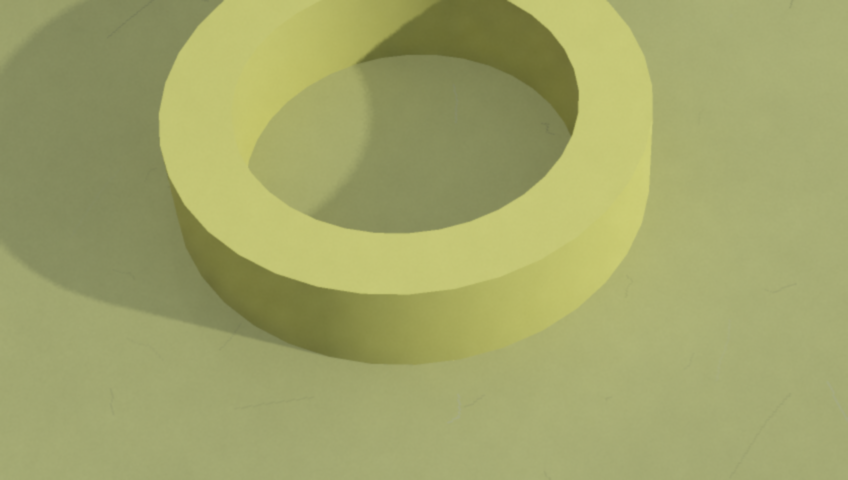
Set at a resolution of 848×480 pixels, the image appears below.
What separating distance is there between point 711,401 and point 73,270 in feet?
0.47

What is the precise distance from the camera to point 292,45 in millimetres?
446

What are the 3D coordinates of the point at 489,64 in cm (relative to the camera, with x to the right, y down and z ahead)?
(1.6, -4.2, 46.0)

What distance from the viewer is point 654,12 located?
46.9 cm

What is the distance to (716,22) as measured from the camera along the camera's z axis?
1.527ft

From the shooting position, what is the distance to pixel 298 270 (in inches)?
15.46

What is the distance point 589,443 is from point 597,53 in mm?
90

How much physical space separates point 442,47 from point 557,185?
0.234ft

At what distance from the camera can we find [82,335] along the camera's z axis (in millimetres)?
416

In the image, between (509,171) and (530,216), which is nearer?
(530,216)

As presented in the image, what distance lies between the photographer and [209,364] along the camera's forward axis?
1.341ft

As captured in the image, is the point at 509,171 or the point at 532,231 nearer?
the point at 532,231

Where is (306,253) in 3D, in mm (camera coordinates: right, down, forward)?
(-24, 3, 395)

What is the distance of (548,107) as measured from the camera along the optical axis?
451 millimetres

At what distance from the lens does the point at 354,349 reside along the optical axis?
1.325 feet

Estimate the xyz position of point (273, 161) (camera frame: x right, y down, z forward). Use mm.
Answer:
(-35, -18, 445)

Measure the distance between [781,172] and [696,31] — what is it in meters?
0.05

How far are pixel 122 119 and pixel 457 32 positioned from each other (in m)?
0.08

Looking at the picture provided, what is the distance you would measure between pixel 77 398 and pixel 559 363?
10.1 cm

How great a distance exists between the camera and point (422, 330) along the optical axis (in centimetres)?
39.7
